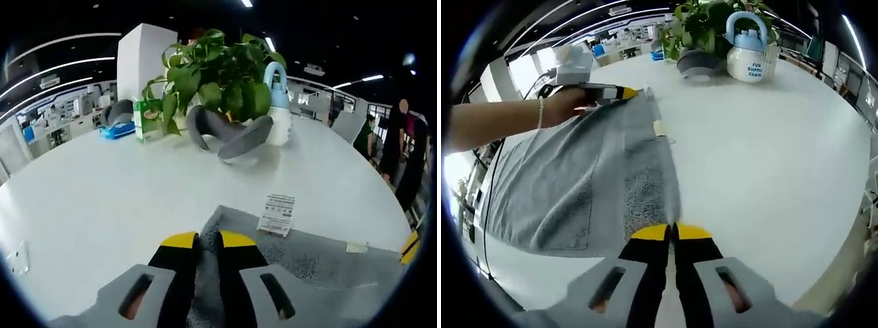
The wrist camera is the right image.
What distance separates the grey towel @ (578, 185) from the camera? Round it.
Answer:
0.16 metres
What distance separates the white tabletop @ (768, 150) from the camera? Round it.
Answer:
0.16 metres
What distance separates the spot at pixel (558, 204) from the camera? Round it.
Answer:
0.14 metres
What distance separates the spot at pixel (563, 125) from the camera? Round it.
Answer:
0.27 metres
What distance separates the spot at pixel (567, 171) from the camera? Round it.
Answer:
0.18 metres
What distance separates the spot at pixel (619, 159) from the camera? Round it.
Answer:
0.18 metres
